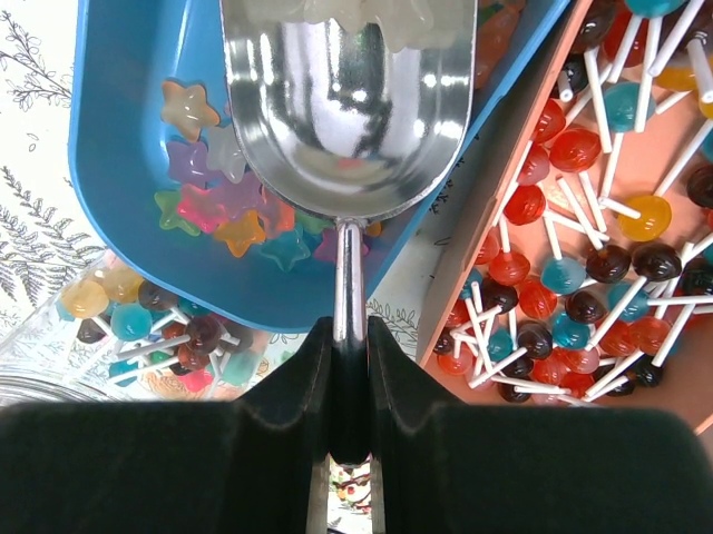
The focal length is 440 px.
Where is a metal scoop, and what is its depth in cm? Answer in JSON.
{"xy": [350, 127], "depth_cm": 12.3}
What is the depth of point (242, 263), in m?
0.173
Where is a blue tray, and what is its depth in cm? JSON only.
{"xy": [135, 43], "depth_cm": 13.4}
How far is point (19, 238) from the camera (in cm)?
21.2
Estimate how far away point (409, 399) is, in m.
0.081
